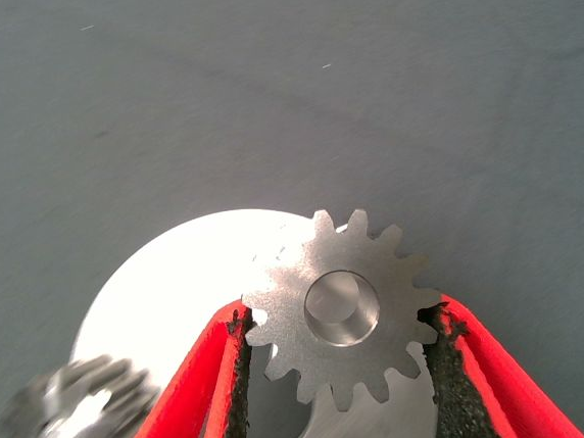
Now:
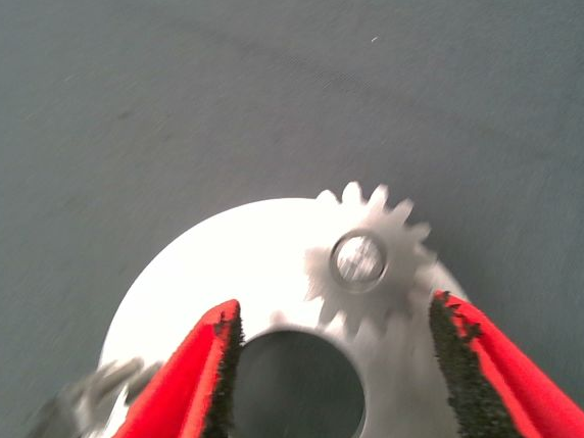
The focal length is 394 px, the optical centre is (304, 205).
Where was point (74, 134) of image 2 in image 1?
[57, 150]
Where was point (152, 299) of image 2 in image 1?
[122, 300]
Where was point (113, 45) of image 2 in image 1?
[95, 71]
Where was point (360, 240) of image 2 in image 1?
moved
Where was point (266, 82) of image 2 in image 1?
[230, 104]
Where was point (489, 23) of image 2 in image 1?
[431, 52]
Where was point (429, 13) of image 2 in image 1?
[377, 43]
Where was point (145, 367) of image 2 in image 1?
[112, 361]
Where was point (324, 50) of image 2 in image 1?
[282, 76]
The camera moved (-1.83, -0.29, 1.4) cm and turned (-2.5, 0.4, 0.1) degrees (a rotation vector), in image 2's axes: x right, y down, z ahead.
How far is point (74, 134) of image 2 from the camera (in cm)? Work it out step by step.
Same point in image 1: (57, 150)
Lens distortion: small
Corrected for the turn = (57, 150) rotated by (2.5, -0.4, -0.1) degrees = (51, 133)
Parallax in x = 51 - 74 = -23 px
Pixels from centre = 51 - 304 = -253 px
Depth = (focal length * move right - pixels from centre * move ahead) / parallax = (394 * (-1.83) - (-253) * 1.4) / (-23) = (-721.02 - (-354.2)) / (-23) = -366.82 / (-23) = 15.9 cm
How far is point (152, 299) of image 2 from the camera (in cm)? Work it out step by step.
Same point in image 1: (122, 300)
Lens distortion: small
Corrected for the turn = (122, 300) rotated by (2.5, -0.4, -0.1) degrees = (121, 283)
Parallax in x = 121 - 152 = -31 px
Pixels from centre = 121 - 304 = -183 px
Depth = (focal length * move right - pixels from centre * move ahead) / parallax = (394 * (-1.83) - (-183) * 1.4) / (-31) = (-721.02 - (-256.2)) / (-31) = -464.82 / (-31) = 15.0 cm
